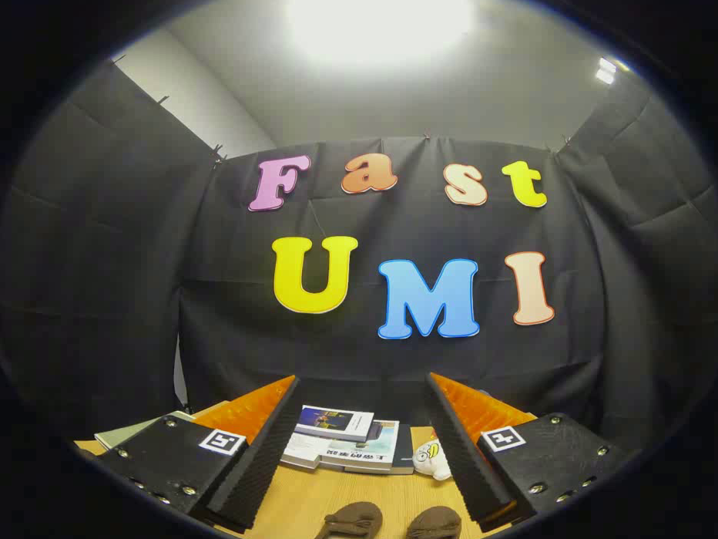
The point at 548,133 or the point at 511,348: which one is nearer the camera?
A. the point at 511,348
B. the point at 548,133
A.
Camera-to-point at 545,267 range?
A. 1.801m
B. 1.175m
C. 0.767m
C.
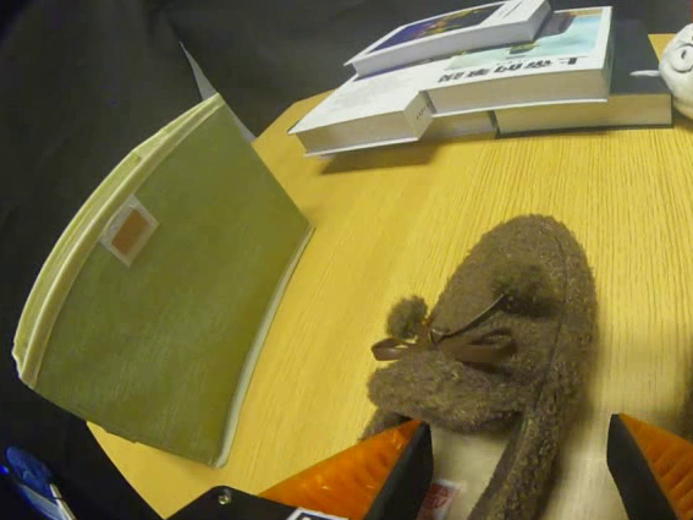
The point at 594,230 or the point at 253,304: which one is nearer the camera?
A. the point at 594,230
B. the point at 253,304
A.
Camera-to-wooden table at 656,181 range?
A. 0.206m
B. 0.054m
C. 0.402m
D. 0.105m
A.
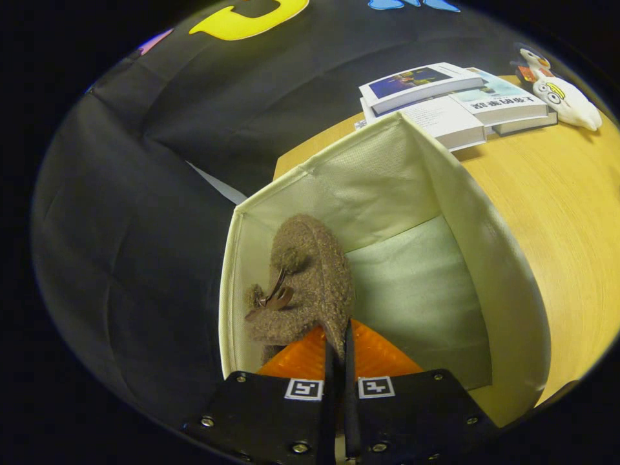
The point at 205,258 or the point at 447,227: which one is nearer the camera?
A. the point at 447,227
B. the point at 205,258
A.
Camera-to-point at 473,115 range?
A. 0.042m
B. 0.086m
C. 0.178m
C.
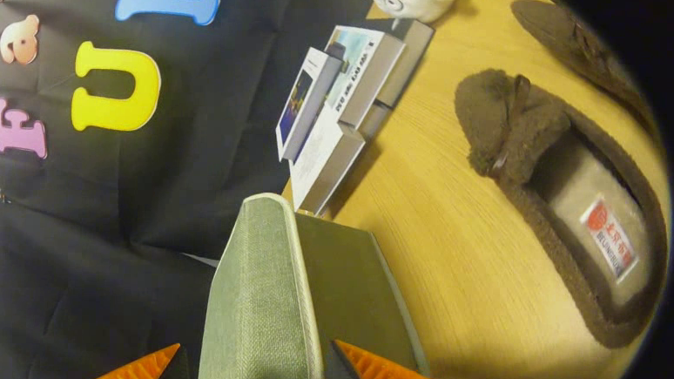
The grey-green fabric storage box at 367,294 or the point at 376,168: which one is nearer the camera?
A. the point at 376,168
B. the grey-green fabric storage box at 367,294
B.
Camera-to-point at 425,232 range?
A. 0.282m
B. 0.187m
A.
